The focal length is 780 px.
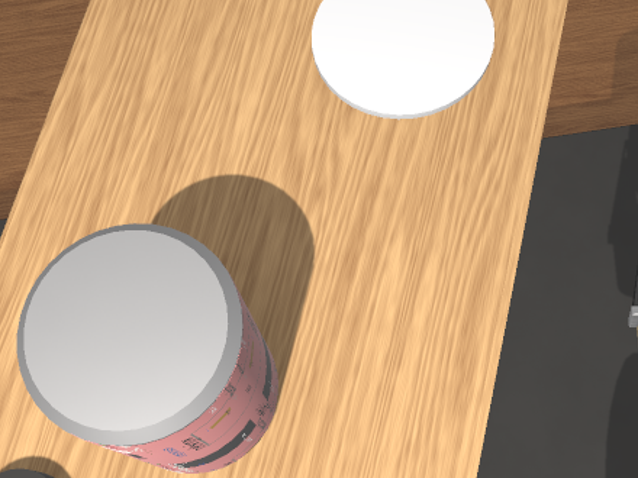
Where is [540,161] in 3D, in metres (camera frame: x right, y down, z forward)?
(0.242, -0.083, 0.875)

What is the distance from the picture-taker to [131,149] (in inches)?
15.56

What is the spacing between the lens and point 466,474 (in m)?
0.327

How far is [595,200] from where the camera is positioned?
2.801 feet

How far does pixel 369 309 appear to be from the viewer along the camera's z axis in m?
0.357

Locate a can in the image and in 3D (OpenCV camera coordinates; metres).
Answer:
(148, 349), at (-0.053, 0.035, 0.242)

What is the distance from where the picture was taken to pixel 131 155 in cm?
39.4

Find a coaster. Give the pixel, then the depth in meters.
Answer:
(402, 38), 0.404 meters

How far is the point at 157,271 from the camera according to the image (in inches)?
9.92

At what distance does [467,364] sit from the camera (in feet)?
1.131

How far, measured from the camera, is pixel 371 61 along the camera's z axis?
40.0cm
